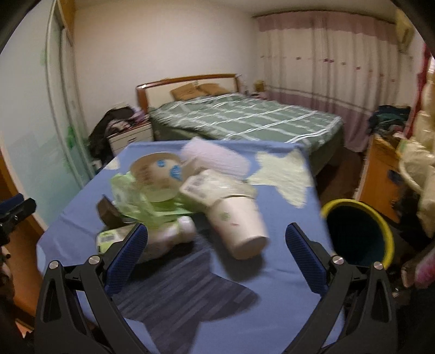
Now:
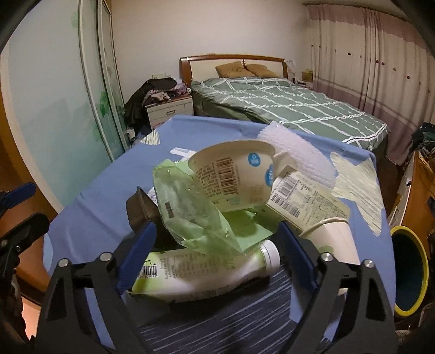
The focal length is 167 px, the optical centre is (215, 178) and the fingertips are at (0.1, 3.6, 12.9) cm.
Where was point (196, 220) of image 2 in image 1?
[133, 203]
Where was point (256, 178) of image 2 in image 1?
[163, 174]
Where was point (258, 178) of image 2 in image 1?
[164, 174]
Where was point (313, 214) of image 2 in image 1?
[217, 194]
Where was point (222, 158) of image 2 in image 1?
[142, 165]
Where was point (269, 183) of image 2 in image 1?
[174, 176]
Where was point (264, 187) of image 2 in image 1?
[170, 179]
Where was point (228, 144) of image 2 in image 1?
[146, 157]
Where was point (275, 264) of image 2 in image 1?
[188, 230]
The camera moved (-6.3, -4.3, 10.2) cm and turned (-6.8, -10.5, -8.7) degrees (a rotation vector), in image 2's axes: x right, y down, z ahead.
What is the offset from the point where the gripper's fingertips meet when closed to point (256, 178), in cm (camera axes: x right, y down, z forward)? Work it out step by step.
In image 1: (163, 174)
Lens distortion: small
With the camera's turn undone = (163, 174) rotated by (6.8, 10.5, 8.7) degrees = (197, 149)
Shift in x = 197 - 256 = -59 px
Pixels from centre = 197 - 215 = -18 px
Depth = (focal length × move right - pixels from centre × move ahead) / shift = (167 × (-6.3) - (-18) × 10.2) / (-59) = (-1052.1 - (-183.6)) / (-59) = -868.5 / (-59) = 14.7 cm
Right of the camera = (x - centre x) × depth / focal length = (256 - 215) × 14.7 / 167 = 3.6 cm
Down from the camera = (y - centre y) × depth / focal length = (178 - 178) × 14.7 / 167 = 0.0 cm
Offset = (right, down, depth) - fingertips = (3.6, 0.0, 14.7) - (0.1, 3.6, 12.9) = (3.5, -3.6, 1.8) cm
Would the fingertips close on that exact spot? no
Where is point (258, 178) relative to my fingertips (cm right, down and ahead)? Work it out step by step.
In image 1: (164, 174)
Lens distortion: small
With the camera's turn undone = (164, 174) rotated by (6.8, 10.5, 8.7) degrees = (198, 149)
Shift in x = 198 - 258 = -60 px
Pixels from centre = 198 - 215 = -17 px
Depth = (focal length × move right - pixels from centre × move ahead) / shift = (167 × (-6.3) - (-17) × 10.2) / (-60) = (-1052.1 - (-173.4)) / (-60) = -878.7 / (-60) = 14.6 cm
Right of the camera = (x - centre x) × depth / focal length = (258 - 215) × 14.6 / 167 = 3.8 cm
Down from the camera = (y - centre y) × depth / focal length = (178 - 178) × 14.6 / 167 = 0.0 cm
Offset = (right, down, depth) - fingertips = (3.8, 0.0, 14.6) - (0.1, 3.6, 12.9) = (3.7, -3.6, 1.7) cm
Would the fingertips close on that exact spot? no
